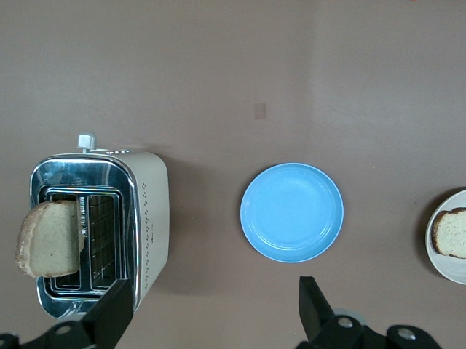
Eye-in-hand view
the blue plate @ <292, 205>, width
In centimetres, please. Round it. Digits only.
20
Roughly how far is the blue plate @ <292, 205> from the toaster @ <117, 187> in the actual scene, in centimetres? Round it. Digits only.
33
